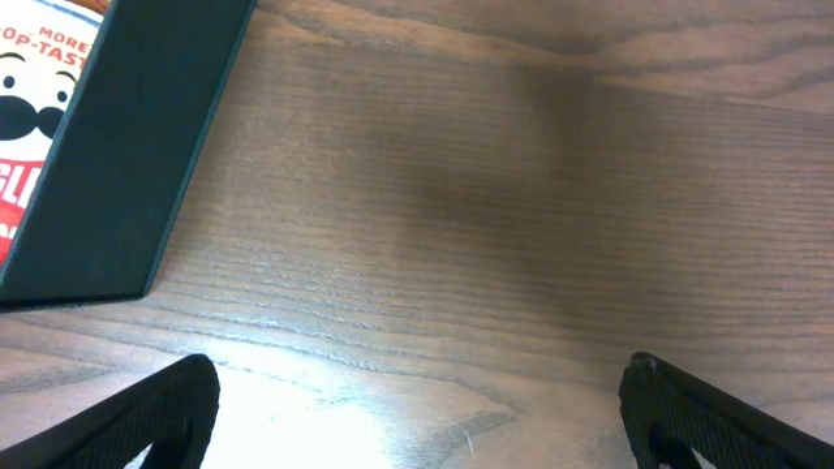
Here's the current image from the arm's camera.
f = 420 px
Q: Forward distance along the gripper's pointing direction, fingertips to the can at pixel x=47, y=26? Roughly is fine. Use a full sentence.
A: Ignoring sideways offset, the can at pixel x=47, y=26 is ahead of the fingertips along the gripper's pointing direction by 9 cm.
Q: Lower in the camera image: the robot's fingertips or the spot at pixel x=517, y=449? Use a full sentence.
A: The spot at pixel x=517, y=449 is lower in the camera image.
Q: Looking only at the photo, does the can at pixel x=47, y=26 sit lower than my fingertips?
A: No.
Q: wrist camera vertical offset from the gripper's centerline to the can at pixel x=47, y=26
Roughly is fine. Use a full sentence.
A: The up/down offset of the can at pixel x=47, y=26 from the tool axis, in the tool frame, is 8 cm up.
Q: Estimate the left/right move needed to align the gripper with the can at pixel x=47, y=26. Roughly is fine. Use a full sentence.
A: Laterally, the can at pixel x=47, y=26 lies away from the gripper tips by 13 cm left.
